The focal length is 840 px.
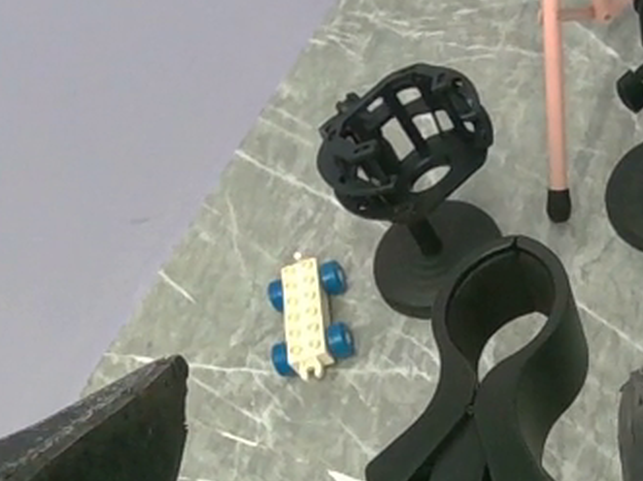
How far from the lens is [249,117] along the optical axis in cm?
89.8

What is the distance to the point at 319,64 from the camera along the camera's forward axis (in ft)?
2.996

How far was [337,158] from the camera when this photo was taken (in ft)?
1.641

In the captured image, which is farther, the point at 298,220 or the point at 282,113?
the point at 282,113

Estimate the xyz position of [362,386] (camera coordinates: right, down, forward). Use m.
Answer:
(0.033, 0.114, 0.649)

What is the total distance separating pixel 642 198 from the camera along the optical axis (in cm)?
61.8

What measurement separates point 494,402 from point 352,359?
0.440 m

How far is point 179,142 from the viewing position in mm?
834

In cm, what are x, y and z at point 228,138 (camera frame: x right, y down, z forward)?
(-9.1, -10.3, 88.0)

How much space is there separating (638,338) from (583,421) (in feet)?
0.240

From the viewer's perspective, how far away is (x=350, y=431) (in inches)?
24.81

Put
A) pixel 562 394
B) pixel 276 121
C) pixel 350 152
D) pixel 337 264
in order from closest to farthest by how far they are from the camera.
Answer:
pixel 562 394
pixel 350 152
pixel 337 264
pixel 276 121

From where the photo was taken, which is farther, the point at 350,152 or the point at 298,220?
the point at 298,220

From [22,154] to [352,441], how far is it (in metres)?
0.350

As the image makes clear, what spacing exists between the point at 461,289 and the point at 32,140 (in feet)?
1.750

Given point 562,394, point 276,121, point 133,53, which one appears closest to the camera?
point 562,394

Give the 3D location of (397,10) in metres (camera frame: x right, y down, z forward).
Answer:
(0.085, -0.248, 0.915)

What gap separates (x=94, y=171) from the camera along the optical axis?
76.5 cm

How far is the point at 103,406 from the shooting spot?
11.9 centimetres

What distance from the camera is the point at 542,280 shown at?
0.266 m

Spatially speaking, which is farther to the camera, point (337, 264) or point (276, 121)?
point (276, 121)

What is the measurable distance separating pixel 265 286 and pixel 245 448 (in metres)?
0.155

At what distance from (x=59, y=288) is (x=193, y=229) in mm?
143
